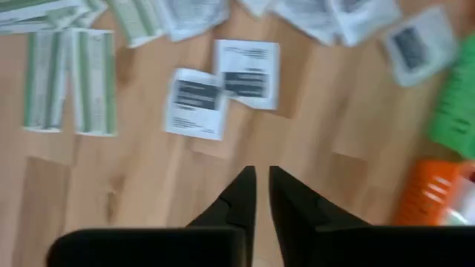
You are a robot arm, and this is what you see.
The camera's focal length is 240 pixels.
the green-and-white strip at pixel (93, 64) tip-to-tip length	88 mm.
gripper opening for the green-and-white strip at pixel (93, 64)	37 mm.
width of the white packet at pixel (197, 101)	51 mm.
